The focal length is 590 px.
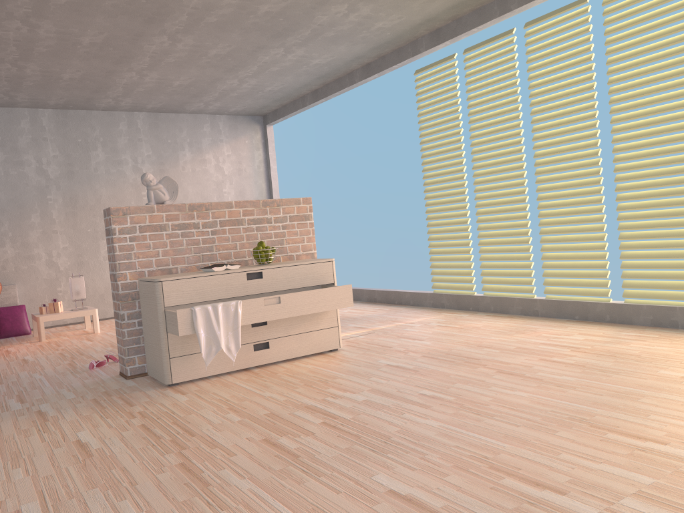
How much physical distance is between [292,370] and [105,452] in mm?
1313

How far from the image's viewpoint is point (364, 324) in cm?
494

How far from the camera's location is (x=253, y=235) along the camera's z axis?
4089 millimetres

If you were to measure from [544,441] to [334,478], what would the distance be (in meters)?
0.74

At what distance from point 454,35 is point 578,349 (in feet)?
9.61

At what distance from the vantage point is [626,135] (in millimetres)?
3865

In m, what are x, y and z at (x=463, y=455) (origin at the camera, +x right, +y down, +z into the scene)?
(0.41, 0.66, 1.98)

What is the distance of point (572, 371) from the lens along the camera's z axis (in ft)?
9.54

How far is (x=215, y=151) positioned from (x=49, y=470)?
6.03m

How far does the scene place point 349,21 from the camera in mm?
4773

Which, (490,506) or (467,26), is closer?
(490,506)

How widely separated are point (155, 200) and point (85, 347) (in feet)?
6.34

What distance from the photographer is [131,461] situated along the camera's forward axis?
7.21 ft

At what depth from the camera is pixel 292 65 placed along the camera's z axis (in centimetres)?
588

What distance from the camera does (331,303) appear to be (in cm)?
364

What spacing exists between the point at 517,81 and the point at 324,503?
12.4 feet

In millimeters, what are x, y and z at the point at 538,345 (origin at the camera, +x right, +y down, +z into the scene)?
(1173, 533, 3543)

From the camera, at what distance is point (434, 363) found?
3.33 meters

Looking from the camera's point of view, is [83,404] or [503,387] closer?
[503,387]

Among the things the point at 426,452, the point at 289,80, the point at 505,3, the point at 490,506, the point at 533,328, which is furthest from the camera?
the point at 289,80

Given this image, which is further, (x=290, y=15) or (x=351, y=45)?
(x=351, y=45)

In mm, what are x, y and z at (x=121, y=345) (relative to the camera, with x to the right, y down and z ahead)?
(-1361, 547, 3664)

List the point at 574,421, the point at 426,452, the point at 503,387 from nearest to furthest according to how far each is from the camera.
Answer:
the point at 426,452 → the point at 574,421 → the point at 503,387
